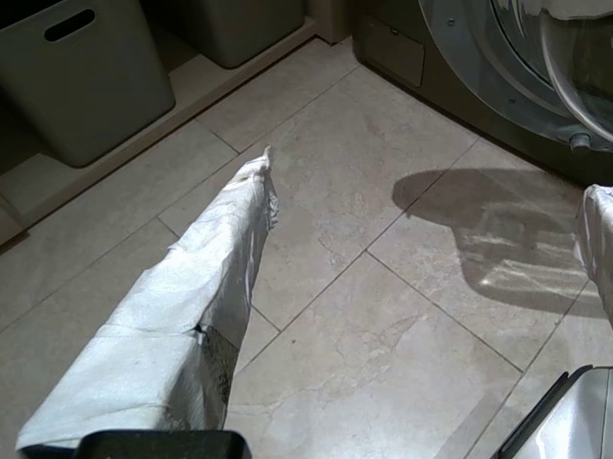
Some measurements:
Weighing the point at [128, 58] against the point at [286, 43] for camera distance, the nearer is the point at [128, 58].
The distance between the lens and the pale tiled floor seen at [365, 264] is 91.4 cm.
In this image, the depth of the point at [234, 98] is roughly 116.4 cm.
